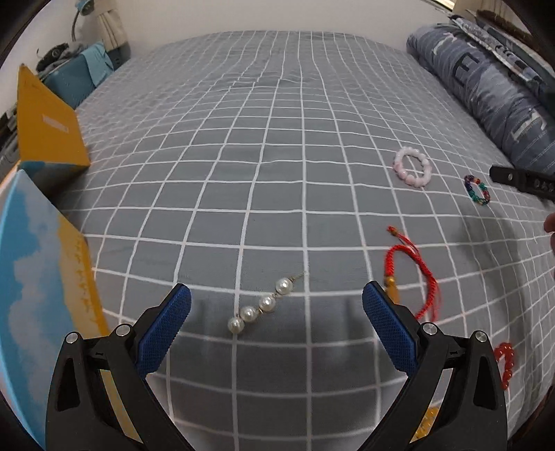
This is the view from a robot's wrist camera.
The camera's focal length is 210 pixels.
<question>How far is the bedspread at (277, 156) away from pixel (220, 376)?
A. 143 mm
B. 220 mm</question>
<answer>B</answer>
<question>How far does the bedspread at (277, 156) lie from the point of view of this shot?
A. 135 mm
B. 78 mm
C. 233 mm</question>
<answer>C</answer>
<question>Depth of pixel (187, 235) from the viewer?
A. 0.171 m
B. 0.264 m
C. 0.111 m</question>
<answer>A</answer>
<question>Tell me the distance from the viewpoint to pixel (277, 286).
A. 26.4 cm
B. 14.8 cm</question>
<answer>B</answer>
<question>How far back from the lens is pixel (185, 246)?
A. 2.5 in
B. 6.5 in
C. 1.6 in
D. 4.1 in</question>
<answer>B</answer>
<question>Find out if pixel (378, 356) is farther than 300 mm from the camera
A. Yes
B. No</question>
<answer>B</answer>
